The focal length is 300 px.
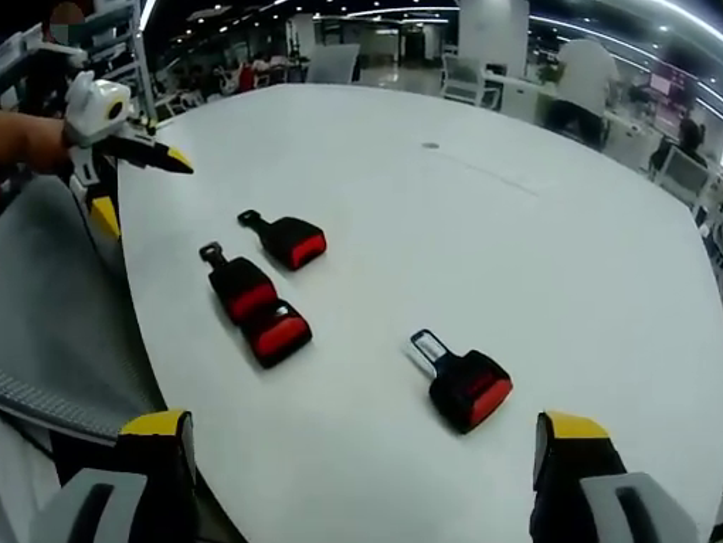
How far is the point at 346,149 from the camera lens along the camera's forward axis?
0.608 m

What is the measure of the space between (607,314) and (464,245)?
21.6 cm

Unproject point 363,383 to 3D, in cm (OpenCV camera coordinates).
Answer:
(0.2, 9.0, 23.1)

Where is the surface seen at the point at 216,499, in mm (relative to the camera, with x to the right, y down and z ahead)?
(-105, 164, 152)

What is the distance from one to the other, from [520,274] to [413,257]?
138 millimetres

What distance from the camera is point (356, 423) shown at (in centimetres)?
20.6

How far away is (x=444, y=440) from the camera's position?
0.633 ft

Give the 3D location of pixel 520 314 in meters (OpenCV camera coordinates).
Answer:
(0.170, 0.043, 0.286)

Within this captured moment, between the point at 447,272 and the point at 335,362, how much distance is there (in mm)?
166

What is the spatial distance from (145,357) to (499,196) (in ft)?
1.895

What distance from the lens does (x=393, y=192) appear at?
1.568ft

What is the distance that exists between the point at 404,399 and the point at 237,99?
62.36 inches

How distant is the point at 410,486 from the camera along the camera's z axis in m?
0.167

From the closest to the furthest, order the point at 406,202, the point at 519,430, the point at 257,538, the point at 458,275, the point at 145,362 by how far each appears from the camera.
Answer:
the point at 257,538 → the point at 519,430 → the point at 145,362 → the point at 458,275 → the point at 406,202

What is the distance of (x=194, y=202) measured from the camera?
0.473 meters

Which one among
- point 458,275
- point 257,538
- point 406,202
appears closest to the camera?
point 257,538

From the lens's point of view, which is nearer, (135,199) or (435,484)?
(435,484)

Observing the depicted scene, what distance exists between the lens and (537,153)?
675 millimetres

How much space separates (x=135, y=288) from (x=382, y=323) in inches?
12.57

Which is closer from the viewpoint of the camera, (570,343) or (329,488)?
(329,488)

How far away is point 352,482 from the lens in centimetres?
17.0

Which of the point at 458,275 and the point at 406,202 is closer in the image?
the point at 458,275

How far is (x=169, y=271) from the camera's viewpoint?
0.338 m
